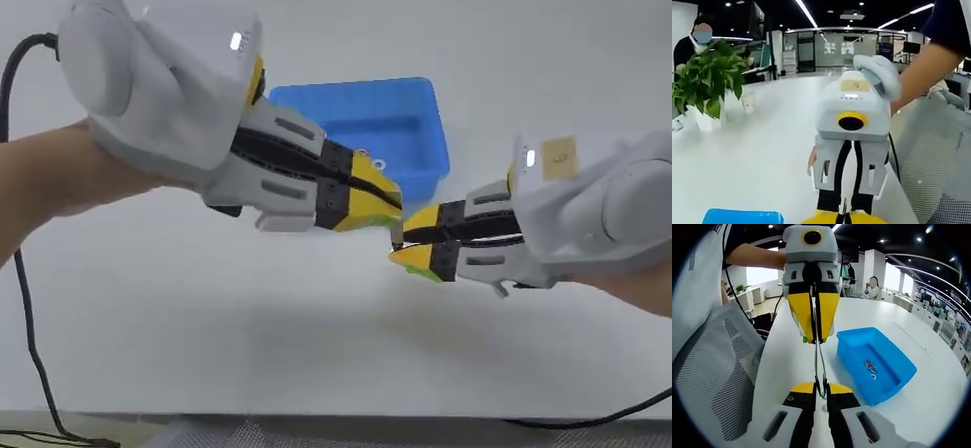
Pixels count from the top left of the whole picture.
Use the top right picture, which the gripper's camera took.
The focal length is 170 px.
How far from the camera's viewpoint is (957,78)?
313.8cm

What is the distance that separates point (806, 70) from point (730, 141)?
5.83 metres

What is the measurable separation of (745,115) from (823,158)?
661 mm

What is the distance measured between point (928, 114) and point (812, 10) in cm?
546.2

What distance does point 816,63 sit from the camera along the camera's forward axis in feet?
19.78

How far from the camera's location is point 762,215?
18.5 cm

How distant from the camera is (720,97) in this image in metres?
0.56

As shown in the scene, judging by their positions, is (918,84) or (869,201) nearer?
(869,201)

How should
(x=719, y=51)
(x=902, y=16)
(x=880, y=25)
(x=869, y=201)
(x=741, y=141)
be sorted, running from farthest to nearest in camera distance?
(x=880, y=25), (x=902, y=16), (x=719, y=51), (x=741, y=141), (x=869, y=201)

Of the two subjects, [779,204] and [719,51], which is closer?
[779,204]

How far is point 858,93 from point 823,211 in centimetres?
12.3

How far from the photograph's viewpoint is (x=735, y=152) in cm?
44.0

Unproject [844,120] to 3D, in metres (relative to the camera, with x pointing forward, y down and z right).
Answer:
(0.153, 0.007, 0.020)

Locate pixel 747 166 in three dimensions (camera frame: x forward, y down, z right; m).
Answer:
(0.377, 0.124, -0.180)

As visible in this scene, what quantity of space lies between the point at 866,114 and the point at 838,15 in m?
5.97

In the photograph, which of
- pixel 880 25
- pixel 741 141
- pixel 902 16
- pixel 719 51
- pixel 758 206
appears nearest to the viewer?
pixel 758 206

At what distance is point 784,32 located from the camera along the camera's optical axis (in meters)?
5.66

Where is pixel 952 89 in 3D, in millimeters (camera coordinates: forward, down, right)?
(3151, -646, 2970)

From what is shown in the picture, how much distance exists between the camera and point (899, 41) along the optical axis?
547.4cm

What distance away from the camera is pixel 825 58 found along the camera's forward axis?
5.96 meters

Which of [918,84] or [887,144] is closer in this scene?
[887,144]

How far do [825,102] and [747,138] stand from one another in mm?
449

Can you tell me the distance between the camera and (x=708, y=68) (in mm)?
480
